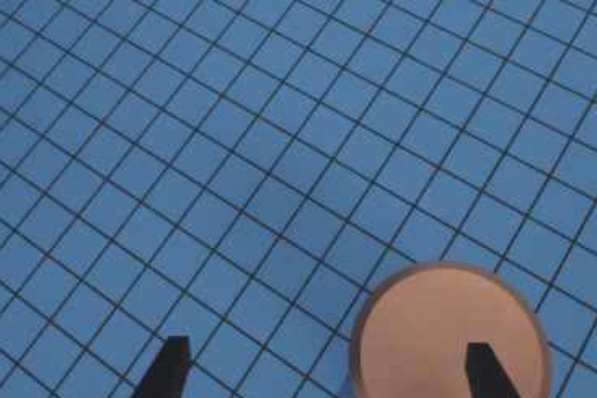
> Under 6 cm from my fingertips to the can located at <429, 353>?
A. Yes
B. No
B.
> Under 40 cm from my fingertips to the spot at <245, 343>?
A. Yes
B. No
A.
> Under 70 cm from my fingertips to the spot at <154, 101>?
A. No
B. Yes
B.
